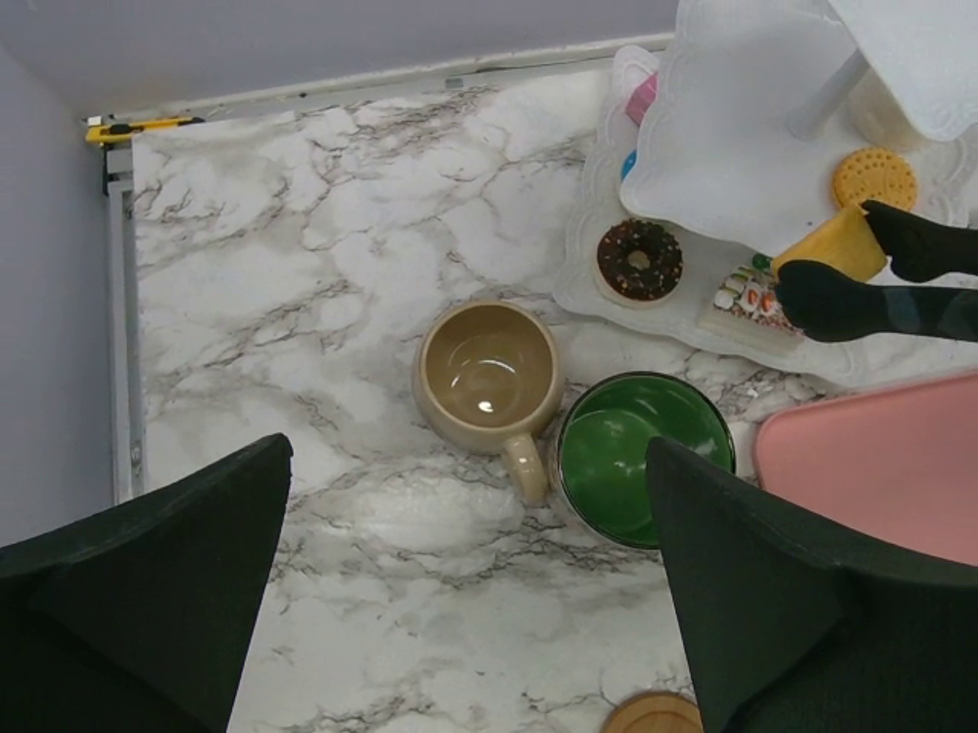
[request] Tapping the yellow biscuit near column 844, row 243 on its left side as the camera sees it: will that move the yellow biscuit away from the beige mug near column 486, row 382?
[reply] yes
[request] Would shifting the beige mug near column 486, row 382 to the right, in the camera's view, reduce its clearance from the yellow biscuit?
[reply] yes
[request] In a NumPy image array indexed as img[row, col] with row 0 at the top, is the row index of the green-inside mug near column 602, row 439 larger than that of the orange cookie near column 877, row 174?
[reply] yes
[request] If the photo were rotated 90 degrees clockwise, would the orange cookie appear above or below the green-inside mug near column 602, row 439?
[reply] below
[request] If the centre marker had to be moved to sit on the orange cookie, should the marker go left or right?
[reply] right
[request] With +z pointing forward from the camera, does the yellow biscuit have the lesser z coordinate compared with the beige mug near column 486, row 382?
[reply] yes
